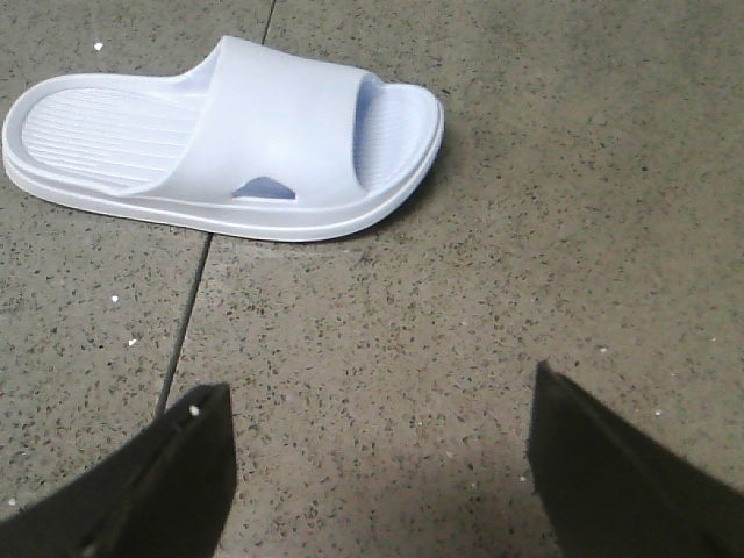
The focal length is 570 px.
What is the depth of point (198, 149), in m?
0.27
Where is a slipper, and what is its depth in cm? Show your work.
Pixel: (264, 144)
Edge pixels: (206, 231), (238, 38)
Span in pixels = sqrt((238 - 206)^2 + (231 - 38)^2) = 196 px
Real span: about 10.1 cm
Distance from the camera = focal length * real span / span in pixels = 570 * 10.1 / 196 = 29.4 cm
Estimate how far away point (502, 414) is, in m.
0.26
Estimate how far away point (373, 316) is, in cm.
28.1
